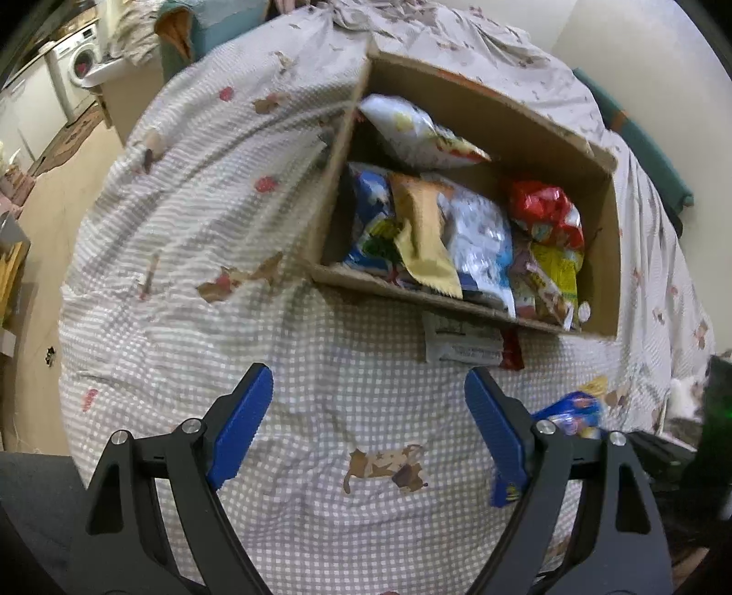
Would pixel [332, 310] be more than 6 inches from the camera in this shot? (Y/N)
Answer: Y
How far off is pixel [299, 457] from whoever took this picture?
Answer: approx. 6.4 inches
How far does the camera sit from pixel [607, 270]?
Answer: approx. 8.3 inches
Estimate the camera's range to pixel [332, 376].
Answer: approx. 7.9 inches
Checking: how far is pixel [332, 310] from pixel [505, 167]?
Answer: approx. 9.8 inches
